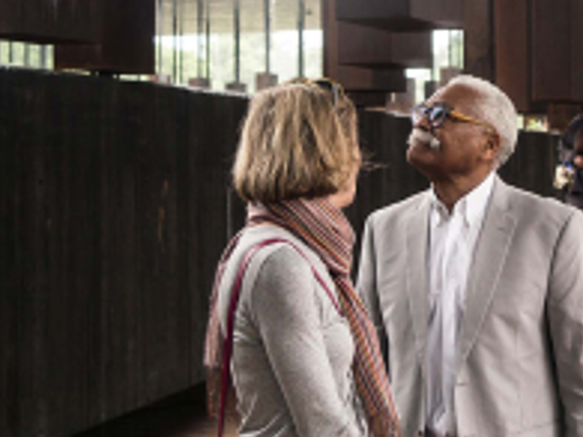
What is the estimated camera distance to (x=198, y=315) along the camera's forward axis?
8.69 meters

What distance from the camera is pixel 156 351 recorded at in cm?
818

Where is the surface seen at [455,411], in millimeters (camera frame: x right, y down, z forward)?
(345, 407, 2900)

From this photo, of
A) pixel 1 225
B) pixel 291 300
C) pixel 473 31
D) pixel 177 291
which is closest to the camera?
pixel 291 300

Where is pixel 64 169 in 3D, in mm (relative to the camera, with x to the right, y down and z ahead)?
(-1114, -242, 7117)

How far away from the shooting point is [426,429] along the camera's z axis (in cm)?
297

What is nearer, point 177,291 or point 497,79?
point 177,291

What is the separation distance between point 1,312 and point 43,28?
1311mm

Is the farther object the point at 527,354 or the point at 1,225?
the point at 1,225

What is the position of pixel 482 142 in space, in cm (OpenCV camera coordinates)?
(42, -17, 303)

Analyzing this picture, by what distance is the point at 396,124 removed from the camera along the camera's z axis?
12029mm

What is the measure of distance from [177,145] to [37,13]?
2308 mm

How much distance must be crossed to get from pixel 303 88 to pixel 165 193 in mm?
5757

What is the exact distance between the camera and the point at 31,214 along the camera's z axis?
6.76 metres

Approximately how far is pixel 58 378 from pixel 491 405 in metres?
4.47

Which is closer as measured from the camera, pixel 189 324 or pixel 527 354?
pixel 527 354

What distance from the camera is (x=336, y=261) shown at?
256 cm

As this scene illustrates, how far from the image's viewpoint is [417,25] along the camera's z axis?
7.58 meters

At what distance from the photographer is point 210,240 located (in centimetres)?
884

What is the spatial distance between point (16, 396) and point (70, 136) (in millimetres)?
1349

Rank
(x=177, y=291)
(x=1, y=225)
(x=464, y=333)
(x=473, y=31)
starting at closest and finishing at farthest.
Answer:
(x=464, y=333) → (x=1, y=225) → (x=177, y=291) → (x=473, y=31)

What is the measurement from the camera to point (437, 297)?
9.95 ft

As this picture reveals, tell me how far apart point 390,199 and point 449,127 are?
9.09 meters
